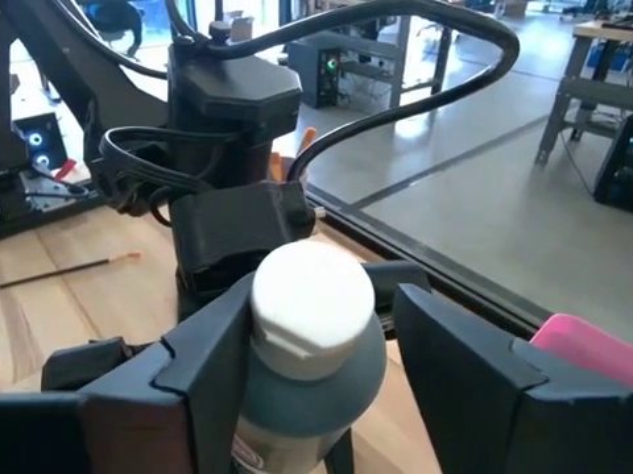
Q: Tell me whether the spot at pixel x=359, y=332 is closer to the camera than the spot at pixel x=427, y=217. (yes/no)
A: Yes
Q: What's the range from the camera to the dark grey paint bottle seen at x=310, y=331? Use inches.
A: Approximately 3.4 in
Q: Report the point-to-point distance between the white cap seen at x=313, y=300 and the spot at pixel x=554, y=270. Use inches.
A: Approximately 84.4 in
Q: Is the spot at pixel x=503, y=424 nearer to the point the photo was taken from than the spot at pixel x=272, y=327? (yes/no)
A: Yes
